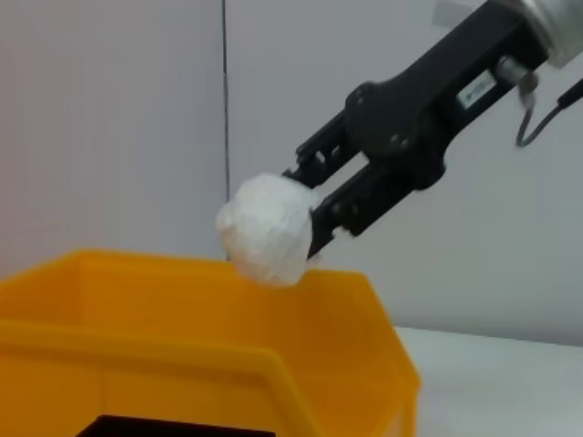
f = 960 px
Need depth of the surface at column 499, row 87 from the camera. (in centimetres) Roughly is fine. The surface at column 499, row 87 sits about 45 cm away.
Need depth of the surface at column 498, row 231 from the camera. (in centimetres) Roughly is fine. The surface at column 498, row 231 sits about 79 cm away.
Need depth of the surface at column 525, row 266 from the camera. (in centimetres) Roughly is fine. The surface at column 525, row 266 sits about 78 cm away.
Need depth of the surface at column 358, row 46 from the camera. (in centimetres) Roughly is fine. The surface at column 358, row 46 sits about 79 cm away.
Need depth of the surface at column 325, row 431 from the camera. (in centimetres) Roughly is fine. The surface at column 325, row 431 sits about 54 cm away.
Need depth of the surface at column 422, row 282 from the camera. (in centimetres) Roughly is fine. The surface at column 422, row 282 sits about 81 cm away.
